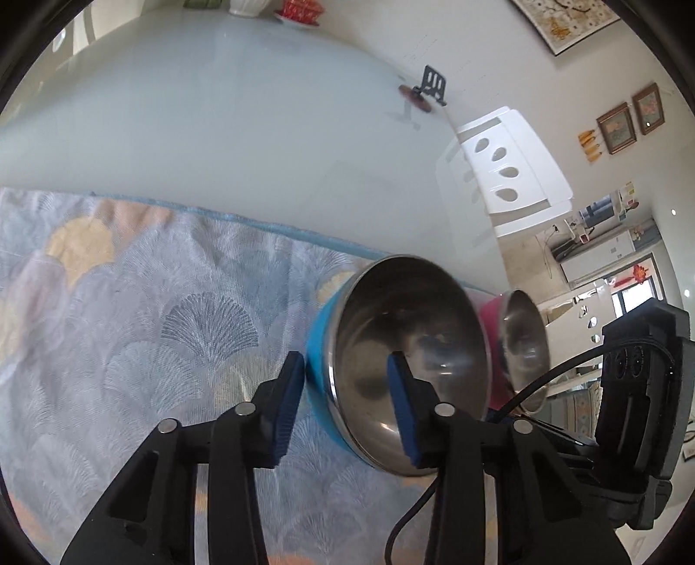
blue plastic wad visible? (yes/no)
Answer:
no
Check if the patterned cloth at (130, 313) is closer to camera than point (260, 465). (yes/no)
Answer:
no
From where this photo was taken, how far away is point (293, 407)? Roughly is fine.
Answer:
93 millimeters
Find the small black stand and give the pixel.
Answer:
(429, 86)
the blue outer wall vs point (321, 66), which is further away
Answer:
point (321, 66)
